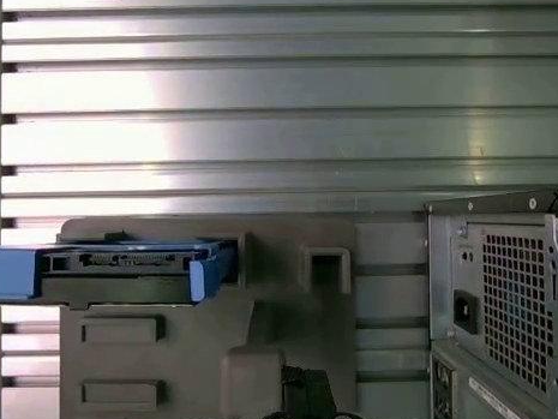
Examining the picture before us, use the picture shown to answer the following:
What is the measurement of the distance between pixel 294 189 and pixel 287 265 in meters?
0.058

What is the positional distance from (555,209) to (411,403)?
0.722 ft

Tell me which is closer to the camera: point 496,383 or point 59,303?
point 59,303

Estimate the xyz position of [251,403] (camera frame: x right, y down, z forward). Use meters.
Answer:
(-0.012, 0.086, 0.210)

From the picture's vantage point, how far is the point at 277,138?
35.9cm

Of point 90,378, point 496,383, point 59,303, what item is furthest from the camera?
point 90,378

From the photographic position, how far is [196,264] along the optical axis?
19.3cm

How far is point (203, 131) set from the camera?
35.9 centimetres

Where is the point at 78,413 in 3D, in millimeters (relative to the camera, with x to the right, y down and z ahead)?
(-146, 149, 345)

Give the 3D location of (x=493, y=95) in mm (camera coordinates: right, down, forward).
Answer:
(165, -87, 361)

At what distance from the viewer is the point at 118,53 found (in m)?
0.360

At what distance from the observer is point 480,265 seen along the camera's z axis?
0.296 m

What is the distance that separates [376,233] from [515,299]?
0.399ft

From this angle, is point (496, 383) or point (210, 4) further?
point (210, 4)

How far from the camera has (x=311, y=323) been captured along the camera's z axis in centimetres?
35.2

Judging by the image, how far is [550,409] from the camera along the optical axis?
0.198 m

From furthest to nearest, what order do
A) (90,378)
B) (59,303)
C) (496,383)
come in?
(90,378) → (496,383) → (59,303)

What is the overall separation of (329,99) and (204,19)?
11.3 centimetres

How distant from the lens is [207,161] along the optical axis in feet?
1.177

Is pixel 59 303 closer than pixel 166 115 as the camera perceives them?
Yes

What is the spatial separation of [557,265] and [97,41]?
1.112 feet

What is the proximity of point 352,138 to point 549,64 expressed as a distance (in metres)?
0.164

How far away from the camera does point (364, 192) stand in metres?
0.359
